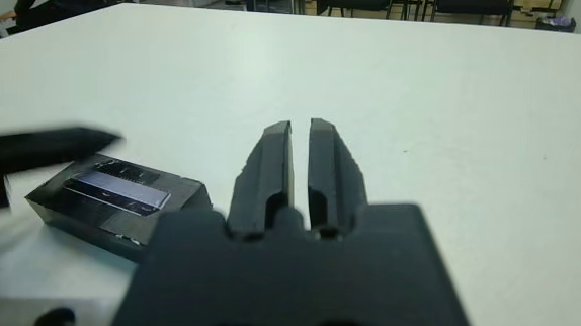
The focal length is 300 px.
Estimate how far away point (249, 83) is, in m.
0.39
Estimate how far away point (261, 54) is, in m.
0.48
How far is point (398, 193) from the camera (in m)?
0.22
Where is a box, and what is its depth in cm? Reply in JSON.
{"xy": [107, 200], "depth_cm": 19.9}
